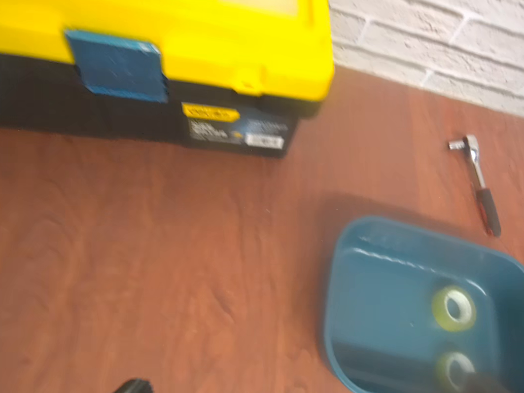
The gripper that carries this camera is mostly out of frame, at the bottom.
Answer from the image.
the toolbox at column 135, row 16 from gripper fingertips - 27.2 centimetres
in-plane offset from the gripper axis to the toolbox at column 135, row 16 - left: 13.3 centimetres, then up: 9.0 centimetres
